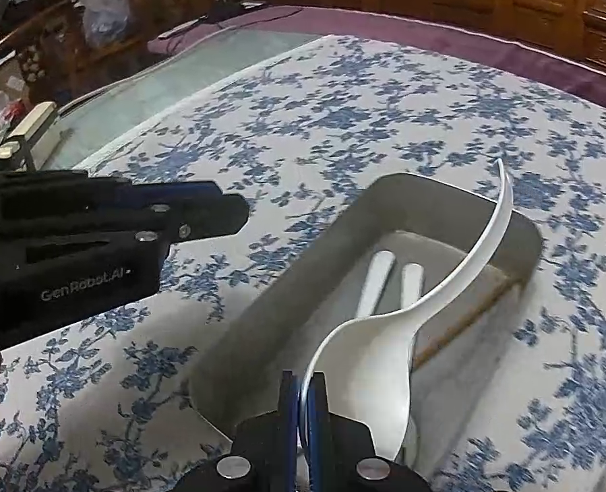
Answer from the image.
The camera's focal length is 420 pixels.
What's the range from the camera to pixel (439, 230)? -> 295 millimetres
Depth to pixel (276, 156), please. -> 423 millimetres
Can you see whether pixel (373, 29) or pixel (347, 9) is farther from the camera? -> pixel (347, 9)
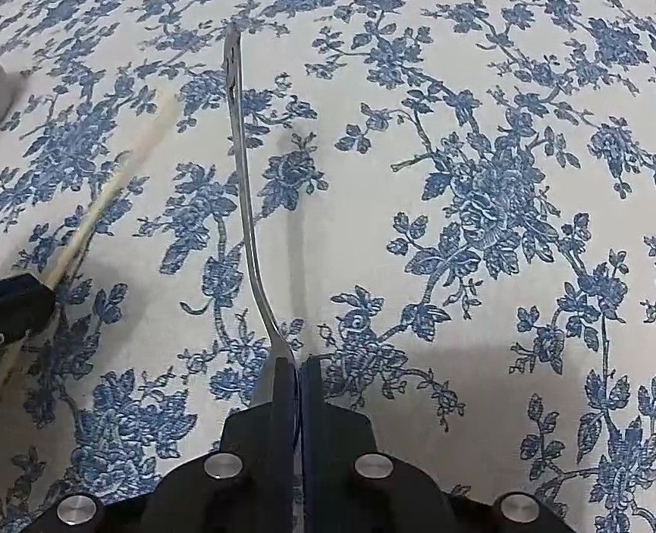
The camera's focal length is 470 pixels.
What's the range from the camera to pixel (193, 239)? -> 197 millimetres
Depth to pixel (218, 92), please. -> 245 millimetres
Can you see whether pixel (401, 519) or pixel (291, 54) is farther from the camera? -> pixel (291, 54)
